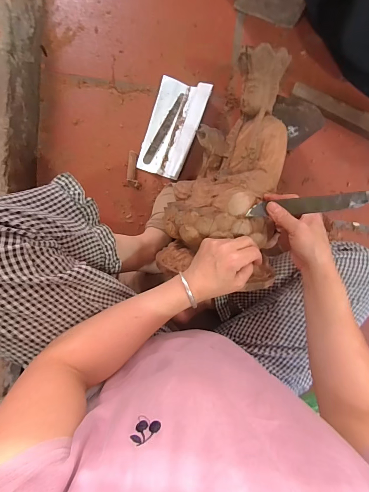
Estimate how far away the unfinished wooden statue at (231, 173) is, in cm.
51.1
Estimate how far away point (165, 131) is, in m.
0.666
